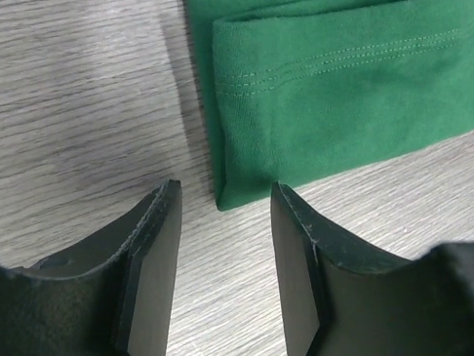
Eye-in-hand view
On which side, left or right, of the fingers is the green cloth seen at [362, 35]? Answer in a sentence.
The side of the gripper that the green cloth seen at [362, 35] is on is the right.
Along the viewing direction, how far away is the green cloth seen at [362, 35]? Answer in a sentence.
The distance from the camera to the green cloth seen at [362, 35] is 157 mm.
